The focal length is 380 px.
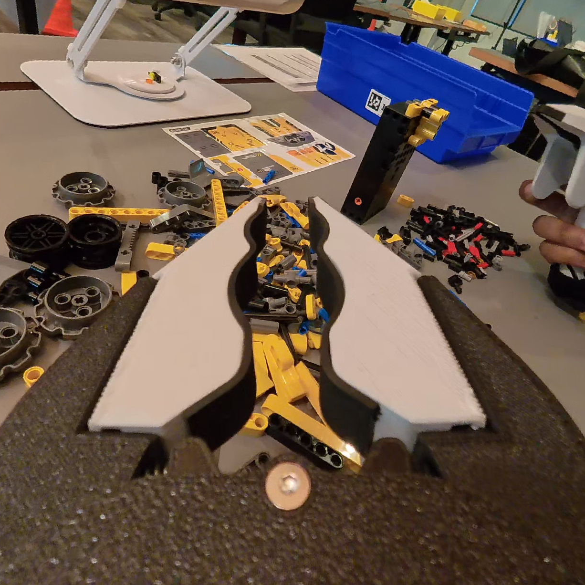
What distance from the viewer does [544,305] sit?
1.114 feet

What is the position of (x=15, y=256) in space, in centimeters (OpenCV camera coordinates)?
(-15.2, -2.2, 20.9)

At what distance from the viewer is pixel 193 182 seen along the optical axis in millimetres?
299

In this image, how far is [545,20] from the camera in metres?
2.018

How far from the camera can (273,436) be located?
7.54 inches

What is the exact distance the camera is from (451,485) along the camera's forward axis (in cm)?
5.6

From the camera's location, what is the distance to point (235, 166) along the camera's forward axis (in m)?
0.365

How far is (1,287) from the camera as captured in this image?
7.48 inches

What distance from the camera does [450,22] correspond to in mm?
3567

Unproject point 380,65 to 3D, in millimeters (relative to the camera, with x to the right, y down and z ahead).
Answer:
(128, -333, 516)

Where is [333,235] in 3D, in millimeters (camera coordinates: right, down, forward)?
(12, -18, 111)

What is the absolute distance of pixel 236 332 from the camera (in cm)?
8.2
